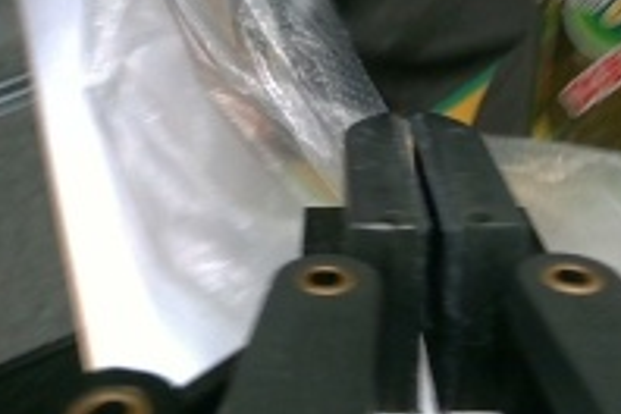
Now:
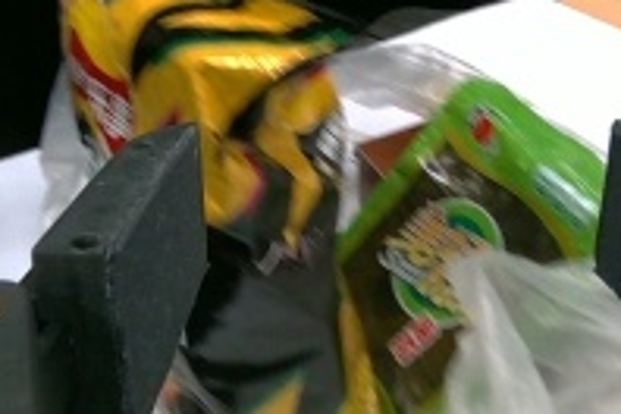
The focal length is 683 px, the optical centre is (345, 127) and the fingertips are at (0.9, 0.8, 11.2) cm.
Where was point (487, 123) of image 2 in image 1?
out of view
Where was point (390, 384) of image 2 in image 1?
[561, 137]
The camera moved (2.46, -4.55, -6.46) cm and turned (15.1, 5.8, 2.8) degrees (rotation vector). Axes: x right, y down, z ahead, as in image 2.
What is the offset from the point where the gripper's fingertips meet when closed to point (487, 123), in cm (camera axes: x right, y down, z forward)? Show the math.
Same point in image 1: out of view, so can't triangulate
Depth by eye ≈ 27.7 cm
Right of the camera = (x - centre x) · depth / focal length = (487 - 345) · 27.7 / 683 = 5.8 cm
Down from the camera = (y - centre y) · depth / focal length = (123 - 127) · 27.7 / 683 = -0.2 cm
Offset = (right, down, depth) - fingertips = (5.8, -0.2, 27.7) - (0.9, 0.8, 11.2) = (4.9, -1.0, 16.5) cm
If I closed now, would that point be between the fingertips? no
